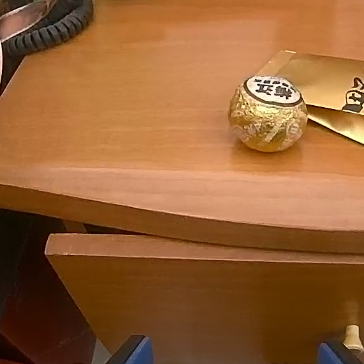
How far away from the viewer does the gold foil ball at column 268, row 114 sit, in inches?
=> Approximately 8.3 inches.
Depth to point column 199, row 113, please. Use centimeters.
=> It's about 25.9 centimeters away.
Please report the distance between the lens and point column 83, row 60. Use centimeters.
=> Looks like 30.9 centimeters.
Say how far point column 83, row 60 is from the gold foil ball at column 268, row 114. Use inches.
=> I'd say 6.0 inches.
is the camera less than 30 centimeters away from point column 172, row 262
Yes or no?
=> Yes
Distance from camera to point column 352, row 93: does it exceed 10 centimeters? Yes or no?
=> Yes
